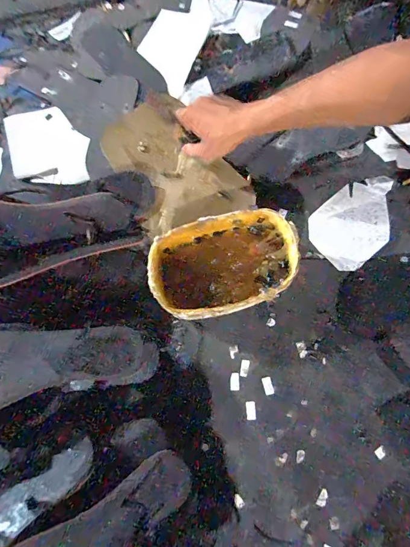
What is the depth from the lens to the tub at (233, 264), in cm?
49.8
